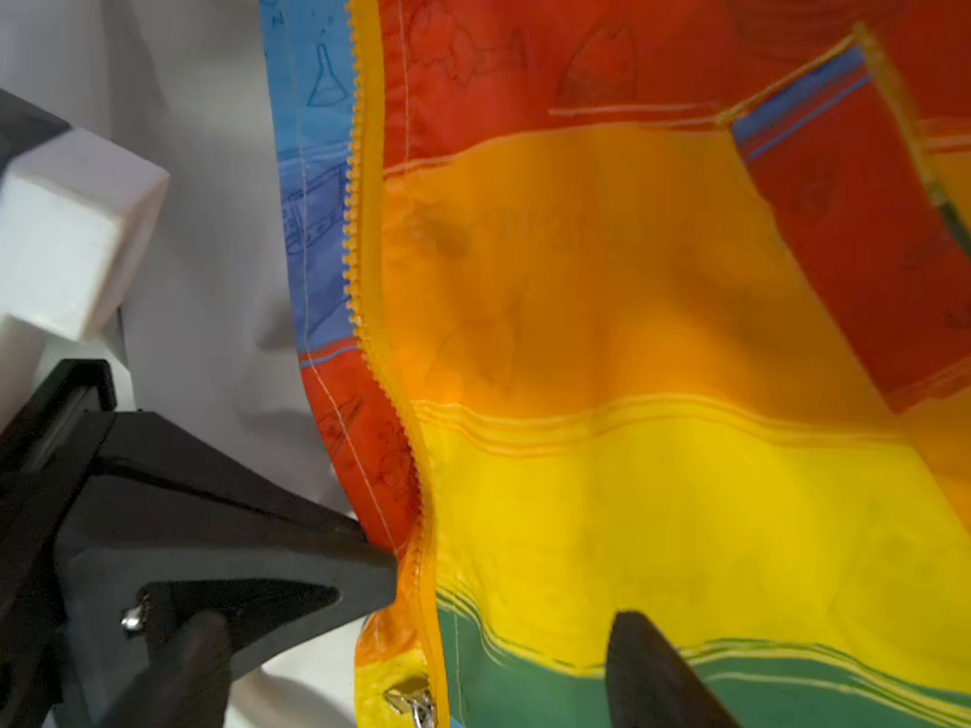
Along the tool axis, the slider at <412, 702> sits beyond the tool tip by 0.051 meters.
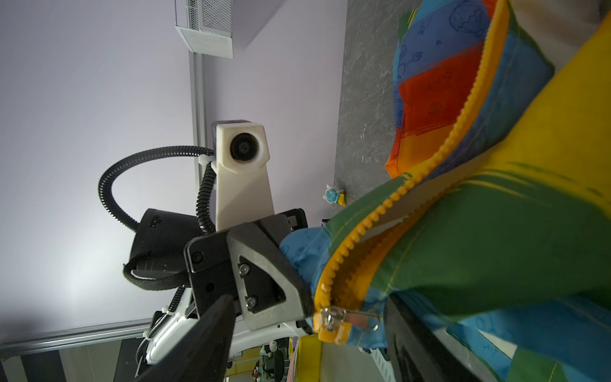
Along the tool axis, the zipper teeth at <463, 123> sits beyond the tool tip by 0.019 meters.
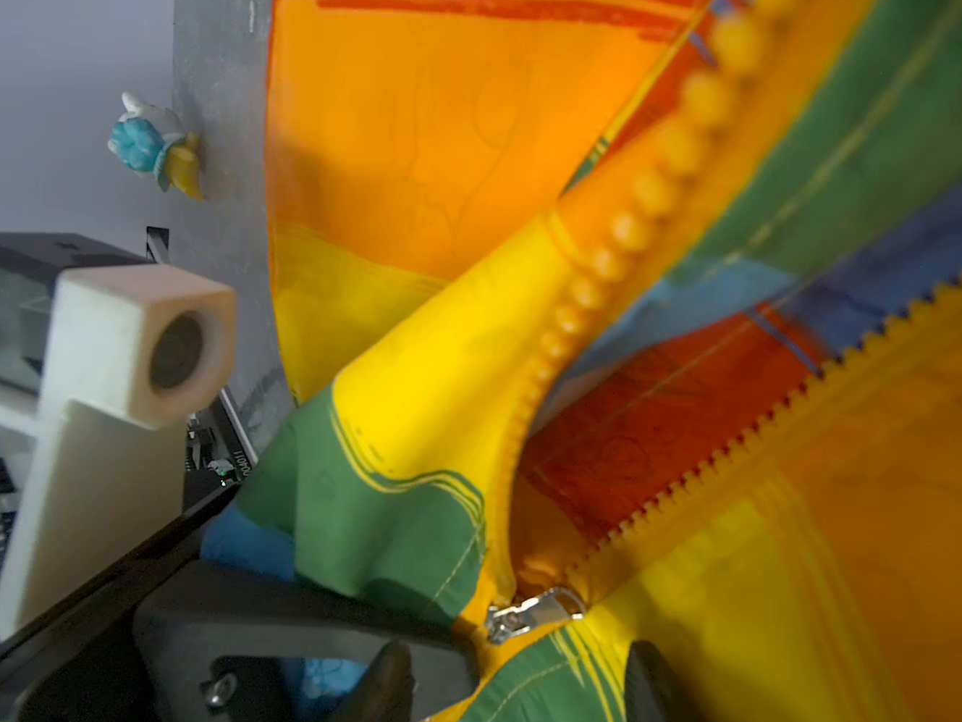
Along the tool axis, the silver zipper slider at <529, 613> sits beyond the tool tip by 0.013 meters.
